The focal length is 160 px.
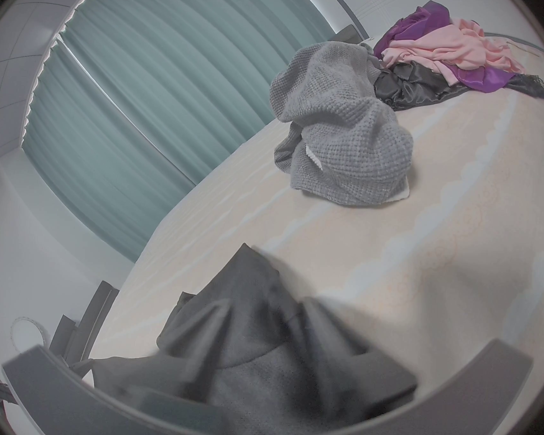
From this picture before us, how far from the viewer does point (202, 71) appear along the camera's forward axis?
87.8 centimetres

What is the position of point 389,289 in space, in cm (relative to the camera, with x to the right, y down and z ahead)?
(6.5, 3.9, 7.5)

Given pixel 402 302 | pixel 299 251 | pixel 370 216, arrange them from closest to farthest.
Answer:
1. pixel 402 302
2. pixel 370 216
3. pixel 299 251

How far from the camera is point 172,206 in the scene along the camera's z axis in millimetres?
1462

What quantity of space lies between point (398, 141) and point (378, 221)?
0.180 feet

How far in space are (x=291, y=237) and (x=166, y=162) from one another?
1.506 meters

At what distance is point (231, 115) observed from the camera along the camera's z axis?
109.7 centimetres

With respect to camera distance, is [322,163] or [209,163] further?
[209,163]

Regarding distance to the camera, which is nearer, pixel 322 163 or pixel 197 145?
pixel 322 163

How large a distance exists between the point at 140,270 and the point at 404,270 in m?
0.787

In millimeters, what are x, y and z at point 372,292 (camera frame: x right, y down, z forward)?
(57, 42, 81)

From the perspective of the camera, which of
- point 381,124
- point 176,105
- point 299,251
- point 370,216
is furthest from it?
point 176,105

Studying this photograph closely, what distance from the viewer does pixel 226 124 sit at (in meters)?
1.128

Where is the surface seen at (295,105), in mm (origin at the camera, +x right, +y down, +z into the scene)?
(23, -107, 140)

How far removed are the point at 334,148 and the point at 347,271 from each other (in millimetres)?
81

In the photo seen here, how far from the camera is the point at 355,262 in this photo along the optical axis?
99 mm

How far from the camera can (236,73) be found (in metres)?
0.930

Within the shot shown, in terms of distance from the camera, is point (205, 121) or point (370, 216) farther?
point (205, 121)

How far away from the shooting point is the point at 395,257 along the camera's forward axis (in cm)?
8.4

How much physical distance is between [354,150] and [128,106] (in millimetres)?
1684

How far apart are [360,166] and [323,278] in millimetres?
76

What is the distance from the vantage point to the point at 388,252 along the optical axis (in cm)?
8.9

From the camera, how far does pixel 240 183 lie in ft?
1.215
